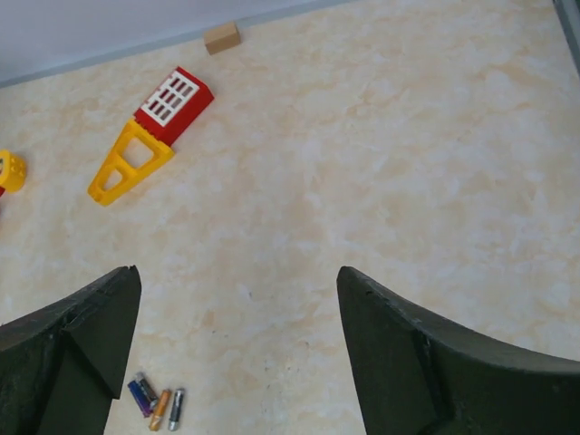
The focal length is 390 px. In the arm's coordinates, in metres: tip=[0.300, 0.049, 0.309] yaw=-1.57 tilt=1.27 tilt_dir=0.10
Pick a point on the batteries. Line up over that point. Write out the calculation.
Batteries: at (159, 408)
Going straight down, the gripper lands at: (325, 342)
Offset right in the picture ≈ -0.186 m
Offset up in the picture ≈ -0.066 m
Picture right, in the arm's axes = (cos(yaw), sin(yaw)) = (cos(-1.57), sin(-1.57)) = (0.001, -1.000)
Picture up, in the arm's axes = (-sin(yaw), cos(yaw)) = (1.000, 0.001)
Move = offset right × picture right + offset up × picture up = -0.186 × (0.001, -1.000) + (-0.066) × (1.000, 0.001) = (-0.066, 0.186) m
Goal = tip + move = (0.300, 0.049) + (-0.066, 0.186) = (0.234, 0.235) m
Distance to move = √((-0.066)² + 0.186²) = 0.197 m
Lined up before moving (within 0.02 m)? 0.197 ≥ 0.02, so no
